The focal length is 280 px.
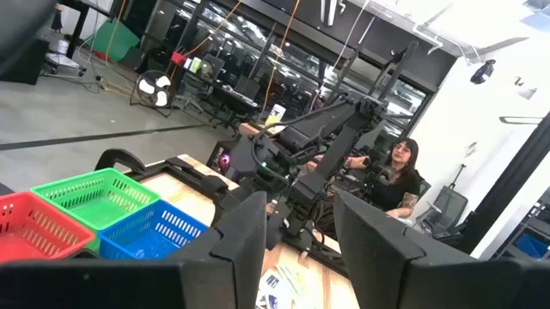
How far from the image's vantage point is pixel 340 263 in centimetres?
69.3

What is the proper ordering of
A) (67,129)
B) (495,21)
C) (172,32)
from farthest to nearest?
1. (172,32)
2. (495,21)
3. (67,129)

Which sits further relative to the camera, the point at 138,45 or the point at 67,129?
the point at 138,45

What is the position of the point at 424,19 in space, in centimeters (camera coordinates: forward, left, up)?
(344.1, -183.7, 172.4)

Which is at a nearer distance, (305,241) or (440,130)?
(305,241)

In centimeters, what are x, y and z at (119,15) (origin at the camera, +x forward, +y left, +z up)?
(425.4, 243.5, 219.9)

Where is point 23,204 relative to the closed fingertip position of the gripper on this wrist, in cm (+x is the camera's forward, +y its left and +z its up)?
(24.1, 33.2, -4.1)

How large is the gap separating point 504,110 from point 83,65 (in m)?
5.587

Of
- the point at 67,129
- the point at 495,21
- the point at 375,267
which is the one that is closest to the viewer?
the point at 375,267

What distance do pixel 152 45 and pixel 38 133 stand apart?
277.3 centimetres

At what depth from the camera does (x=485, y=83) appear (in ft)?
11.135

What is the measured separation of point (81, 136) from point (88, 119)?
46.5 centimetres

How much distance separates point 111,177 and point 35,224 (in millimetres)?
158

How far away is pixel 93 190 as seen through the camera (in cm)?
47.6

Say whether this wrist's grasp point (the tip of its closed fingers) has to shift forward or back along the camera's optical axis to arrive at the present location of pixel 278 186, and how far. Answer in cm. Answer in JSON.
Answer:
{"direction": "forward", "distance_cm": 40.7}

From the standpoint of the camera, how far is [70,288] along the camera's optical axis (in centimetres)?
3.6

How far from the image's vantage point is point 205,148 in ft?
12.351

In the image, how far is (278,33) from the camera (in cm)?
390.2

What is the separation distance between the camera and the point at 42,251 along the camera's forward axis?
13.69 inches

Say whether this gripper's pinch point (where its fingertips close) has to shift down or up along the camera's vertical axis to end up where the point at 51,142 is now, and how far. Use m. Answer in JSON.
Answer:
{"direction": "up", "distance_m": 0.135}

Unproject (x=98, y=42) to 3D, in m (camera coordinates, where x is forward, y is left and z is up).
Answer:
(4.273, 2.766, 1.783)

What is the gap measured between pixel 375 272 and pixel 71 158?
2480mm

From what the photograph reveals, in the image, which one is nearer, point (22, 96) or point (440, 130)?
point (22, 96)

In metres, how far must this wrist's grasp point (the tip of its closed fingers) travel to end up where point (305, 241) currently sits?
0.623

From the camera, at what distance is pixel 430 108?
3.633 metres

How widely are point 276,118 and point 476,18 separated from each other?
2.739 m

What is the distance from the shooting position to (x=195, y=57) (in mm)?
4023
